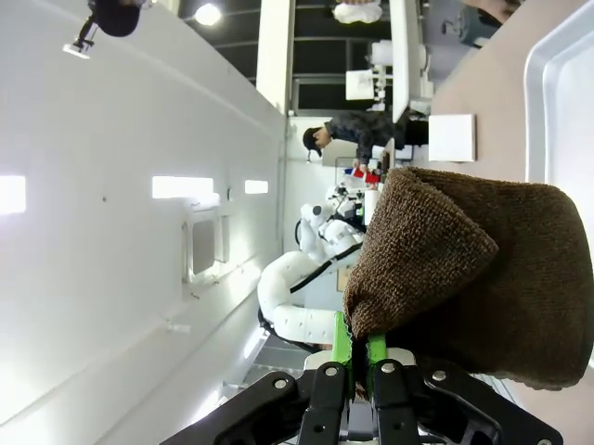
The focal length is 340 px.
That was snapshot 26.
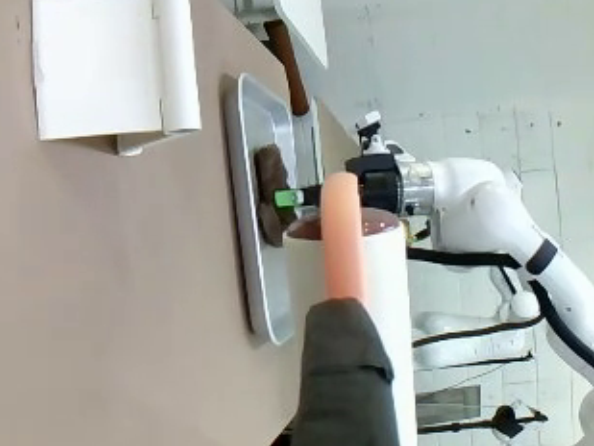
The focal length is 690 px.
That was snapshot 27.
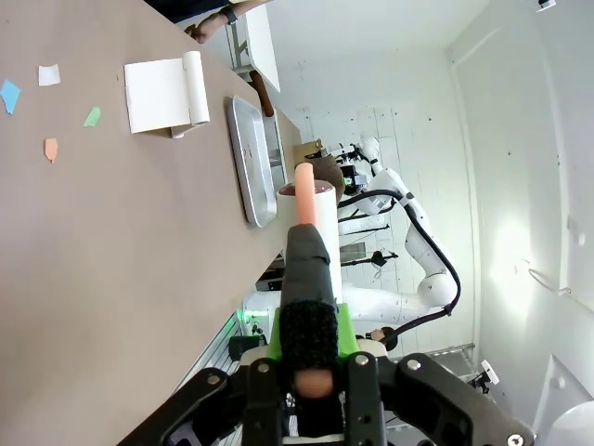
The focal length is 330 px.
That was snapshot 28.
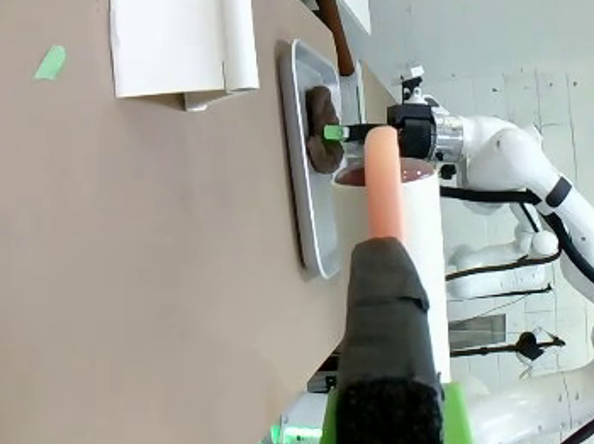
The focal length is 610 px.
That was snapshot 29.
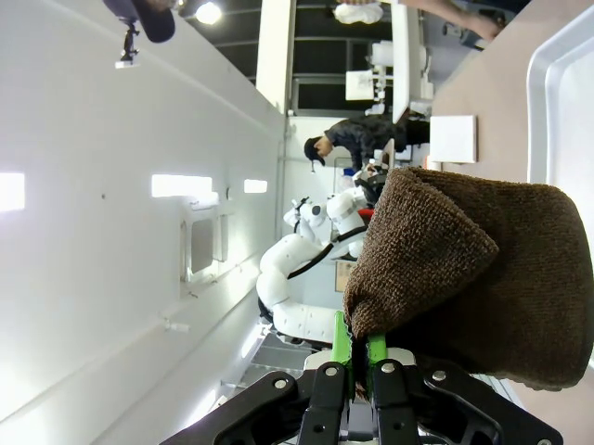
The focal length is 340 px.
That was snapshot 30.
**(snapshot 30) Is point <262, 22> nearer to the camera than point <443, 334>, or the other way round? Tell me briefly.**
Point <443, 334> is nearer the lens.

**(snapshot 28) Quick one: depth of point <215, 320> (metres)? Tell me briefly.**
That's 0.60 metres.

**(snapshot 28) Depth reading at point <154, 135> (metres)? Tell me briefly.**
Depth: 0.46 metres.

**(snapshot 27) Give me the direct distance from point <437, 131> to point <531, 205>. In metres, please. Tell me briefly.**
~0.72 metres

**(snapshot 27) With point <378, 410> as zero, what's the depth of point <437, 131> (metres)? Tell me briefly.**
Point <437, 131> is farther by 4.04 metres.

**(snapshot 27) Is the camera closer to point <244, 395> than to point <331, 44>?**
Yep.

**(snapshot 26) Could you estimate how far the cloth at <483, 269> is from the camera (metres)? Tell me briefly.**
0.11 metres from the camera.

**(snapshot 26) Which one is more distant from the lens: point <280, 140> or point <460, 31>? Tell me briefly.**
Point <280, 140>.

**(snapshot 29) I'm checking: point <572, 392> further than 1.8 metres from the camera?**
Nope.

